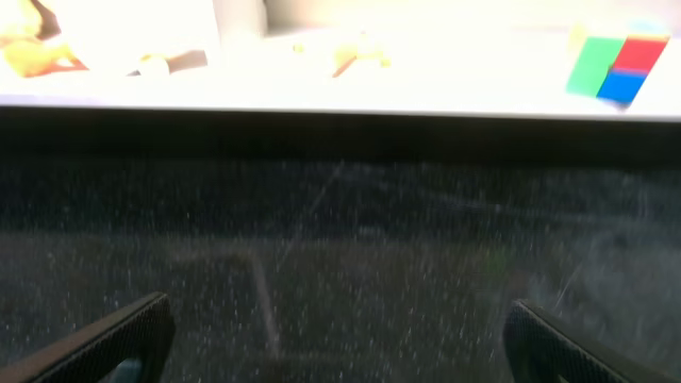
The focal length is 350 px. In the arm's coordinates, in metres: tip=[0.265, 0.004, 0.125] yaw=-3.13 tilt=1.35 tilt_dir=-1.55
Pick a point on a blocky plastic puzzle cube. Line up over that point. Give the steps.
Blocky plastic puzzle cube: at (618, 57)
Going straight down, the gripper lands: below the picture
Error right in the picture ≈ 0.203 m
Error up in the picture ≈ 0.212 m
Picture right, in the arm's axes = (cos(yaw), sin(yaw)) = (cos(-3.13), sin(-3.13)) = (-1.000, -0.012)
Picture up, in the arm's axes = (-sin(yaw), cos(yaw)) = (0.012, -1.000)
Move = error right × picture right + error up × picture up = 0.203 × (-1.000, -0.012) + 0.212 × (0.012, -1.000) = (-0.200, -0.214) m
Target = tip + move = (0.265, 0.004) + (-0.200, -0.214) = (0.065, -0.210) m
Length of the move = √((-0.200)² + (-0.214)²) = 0.293 m
Already lined up (within 0.02 m)? 0.293 ≥ 0.02, so no
